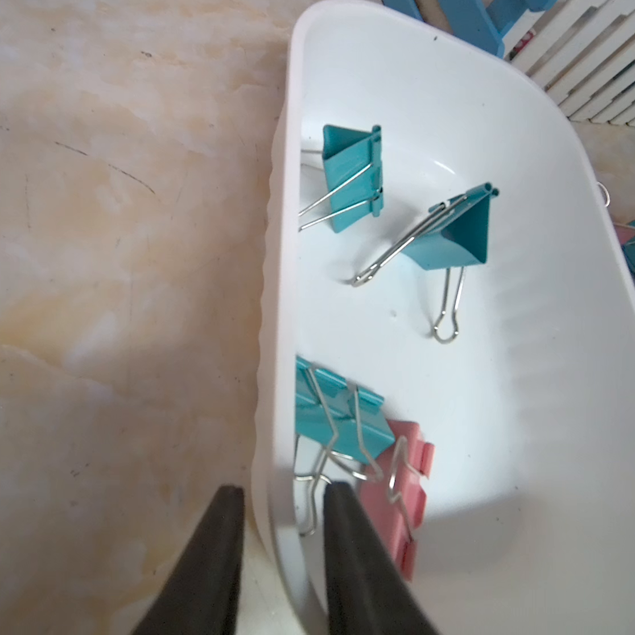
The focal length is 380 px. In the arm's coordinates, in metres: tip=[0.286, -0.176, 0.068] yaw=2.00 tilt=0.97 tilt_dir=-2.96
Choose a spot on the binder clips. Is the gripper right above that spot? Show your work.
Binder clips: pixel (349, 178)
Spot straight below the gripper: (276, 505)
Offset right in the picture ≈ 0.042 m
Offset up in the picture ≈ 0.123 m
Picture right, in the arm's axes = (cos(yaw), sin(yaw)) = (cos(2.00), sin(2.00)) = (-0.416, 0.909)
Picture up, in the arm's axes = (-sin(yaw), cos(yaw)) = (-0.909, -0.416)
Move = offset right × picture right + offset up × picture up = 0.042 × (-0.416, 0.909) + 0.123 × (-0.909, -0.416) = (-0.129, -0.013) m
Target = tip + move = (0.286, -0.176) + (-0.129, -0.013) = (0.157, -0.189) m
Length of the move = √((-0.129)² + (-0.013)²) = 0.130 m
Lined up (within 0.02 m)? 0.130 ≥ 0.02, so no
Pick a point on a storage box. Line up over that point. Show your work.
Storage box: pixel (557, 366)
Spot straight below the gripper: (276, 505)
Offset right in the picture ≈ 0.155 m
Offset up in the picture ≈ 0.053 m
Picture right, in the arm's axes = (cos(yaw), sin(yaw)) = (cos(2.00), sin(2.00)) = (-0.416, 0.909)
Picture up, in the arm's axes = (-sin(yaw), cos(yaw)) = (-0.909, -0.416)
Move = offset right × picture right + offset up × picture up = 0.155 × (-0.416, 0.909) + 0.053 × (-0.909, -0.416) = (-0.113, 0.119) m
Target = tip + move = (0.286, -0.176) + (-0.113, 0.119) = (0.173, -0.057) m
Length of the move = √((-0.113)² + 0.119²) = 0.164 m
Lined up before the move (within 0.02 m)? 0.164 ≥ 0.02, so no
